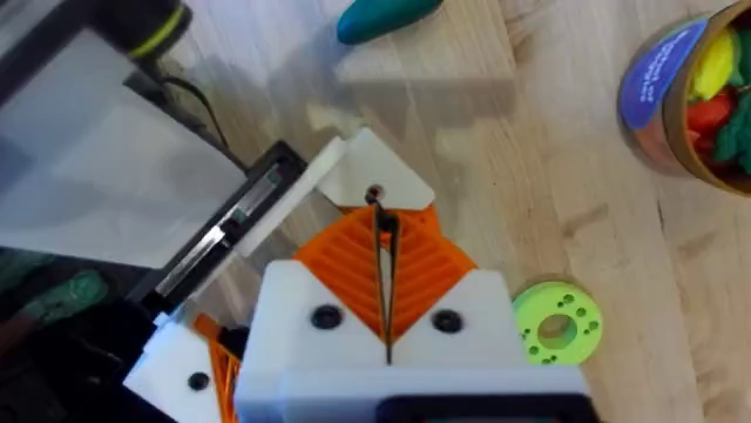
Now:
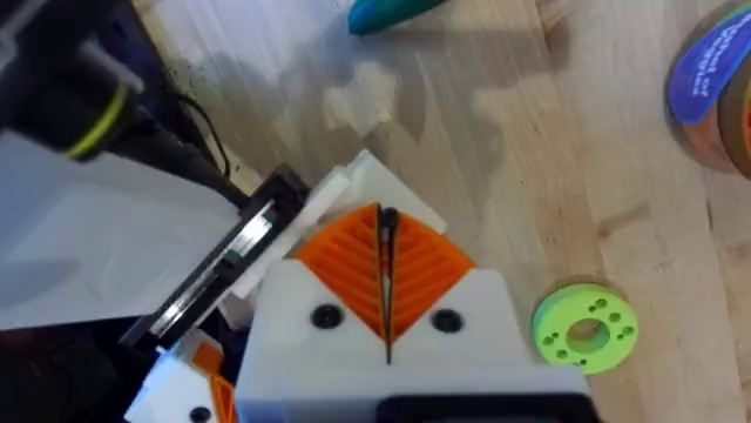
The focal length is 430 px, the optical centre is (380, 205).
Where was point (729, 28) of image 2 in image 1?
[667, 44]
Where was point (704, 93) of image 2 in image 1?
[650, 99]
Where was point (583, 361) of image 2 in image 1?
[553, 357]
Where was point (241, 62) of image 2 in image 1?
[232, 66]
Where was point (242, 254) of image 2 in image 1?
[247, 213]
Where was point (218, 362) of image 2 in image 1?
[217, 333]
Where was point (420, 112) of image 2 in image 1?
[401, 116]
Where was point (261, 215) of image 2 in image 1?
[265, 177]
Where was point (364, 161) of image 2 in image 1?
[360, 133]
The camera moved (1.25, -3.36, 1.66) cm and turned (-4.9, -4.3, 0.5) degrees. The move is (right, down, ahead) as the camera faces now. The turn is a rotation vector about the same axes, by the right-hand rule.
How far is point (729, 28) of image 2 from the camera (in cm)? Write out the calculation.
Match in image 1: (667, 44)
Lens distortion: small
With the camera's turn undone = (667, 44) rotated by (4.9, 4.3, -0.5) degrees = (727, -13)
Disparity in y = -13 − 28 = -41 px
Pixels from centre = -13 − 205 = -218 px
Depth = (focal length × move down − pixels from centre × move ahead) ÷ disparity = (430 × (-3.36) − (-218) × 1.66) ÷ (-41) = (-1444.8 − (-361.88)) ÷ (-41) = -1082.92 ÷ (-41) = 26.4 cm
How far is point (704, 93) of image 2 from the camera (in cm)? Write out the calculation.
Match in image 1: (650, 99)
Lens distortion: small
With the camera's turn undone = (650, 99) rotated by (4.9, 4.3, -0.5) degrees = (704, 49)
Disparity in y = 49 − 93 = -44 px
Pixels from centre = 49 − 205 = -156 px
Depth = (focal length × move down − pixels from centre × move ahead) ÷ disparity = (430 × (-3.36) − (-156) × 1.66) ÷ (-44) = (-1444.8 − (-258.96)) ÷ (-44) = -1185.84 ÷ (-44) = 27.0 cm
